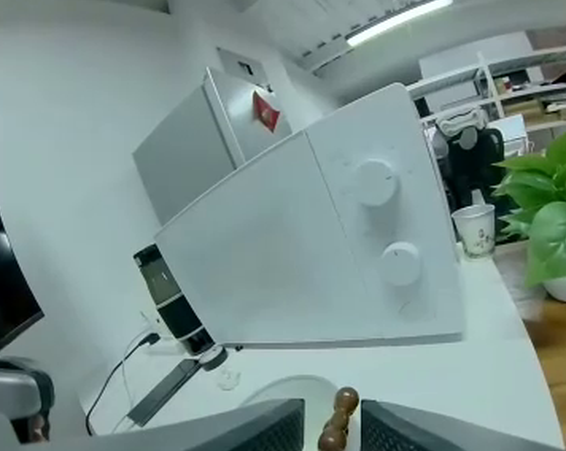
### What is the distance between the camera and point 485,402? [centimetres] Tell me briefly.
In camera coordinates, point 485,402 has a depth of 11.1 centimetres.

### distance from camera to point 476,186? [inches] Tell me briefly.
From the lens, point 476,186 is about 50.5 inches away.

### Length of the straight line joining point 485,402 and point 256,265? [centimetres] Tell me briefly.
The estimated distance from point 256,265 to point 485,402 is 29.2 centimetres.

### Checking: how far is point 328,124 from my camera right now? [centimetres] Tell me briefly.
Relative to the camera, point 328,124 sits at a depth of 21.7 centimetres.

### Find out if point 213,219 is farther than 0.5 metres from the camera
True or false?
False.

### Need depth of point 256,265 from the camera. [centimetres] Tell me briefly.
From where the picture was taken, point 256,265 is about 31.5 centimetres away.

